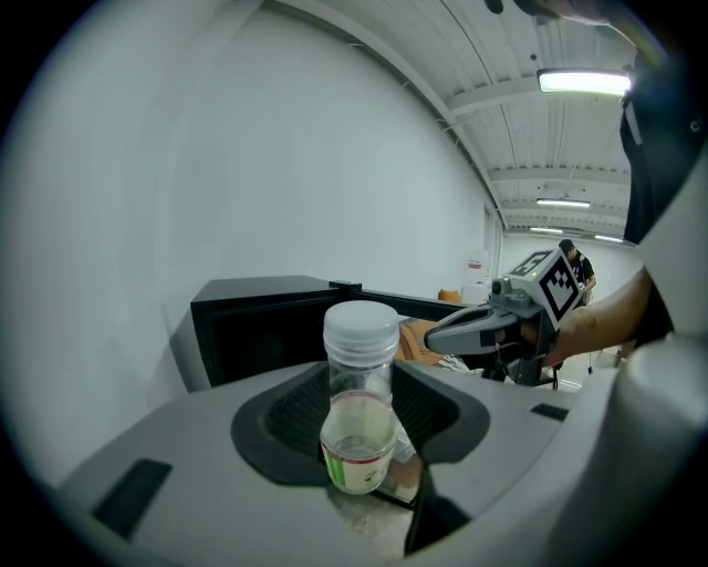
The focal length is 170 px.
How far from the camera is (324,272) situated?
77.3 centimetres

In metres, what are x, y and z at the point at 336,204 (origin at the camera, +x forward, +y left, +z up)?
(0.757, 0.098, 0.371)

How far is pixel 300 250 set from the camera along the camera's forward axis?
2.232 ft

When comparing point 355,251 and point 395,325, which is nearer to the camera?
point 395,325

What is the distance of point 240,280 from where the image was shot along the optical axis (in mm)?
487

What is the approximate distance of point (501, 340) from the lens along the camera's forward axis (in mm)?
144

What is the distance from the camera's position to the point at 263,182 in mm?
535

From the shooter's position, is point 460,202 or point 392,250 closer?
point 392,250

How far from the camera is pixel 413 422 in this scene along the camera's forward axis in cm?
7.8

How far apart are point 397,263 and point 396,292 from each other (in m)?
0.212

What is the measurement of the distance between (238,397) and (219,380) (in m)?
0.335

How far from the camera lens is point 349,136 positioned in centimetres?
72.5

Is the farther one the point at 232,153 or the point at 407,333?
the point at 407,333

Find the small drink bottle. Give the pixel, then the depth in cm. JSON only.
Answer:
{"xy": [360, 412], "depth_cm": 9.5}

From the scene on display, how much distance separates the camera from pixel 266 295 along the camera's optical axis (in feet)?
1.066

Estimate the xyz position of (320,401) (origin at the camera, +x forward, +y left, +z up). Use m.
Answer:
(0.090, 0.023, -0.075)

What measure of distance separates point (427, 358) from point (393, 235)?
2.871ft

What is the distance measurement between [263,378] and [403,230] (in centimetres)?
117.3
